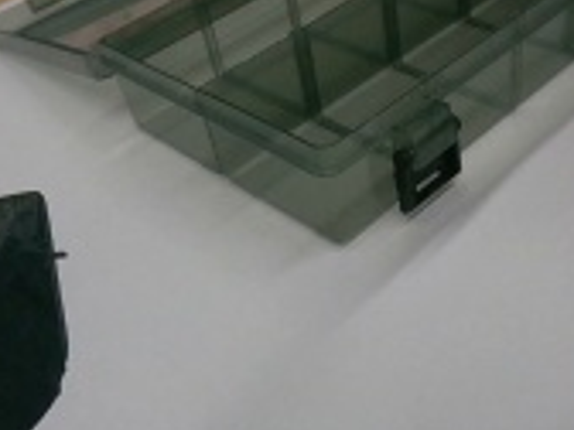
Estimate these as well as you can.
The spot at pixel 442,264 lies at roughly 0.232 meters from the camera.
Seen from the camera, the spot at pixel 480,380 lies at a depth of 0.196 meters.
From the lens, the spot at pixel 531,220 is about 0.240 meters away.
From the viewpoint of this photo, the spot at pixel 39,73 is 0.386 meters away.
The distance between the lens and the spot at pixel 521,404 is 0.188 meters.
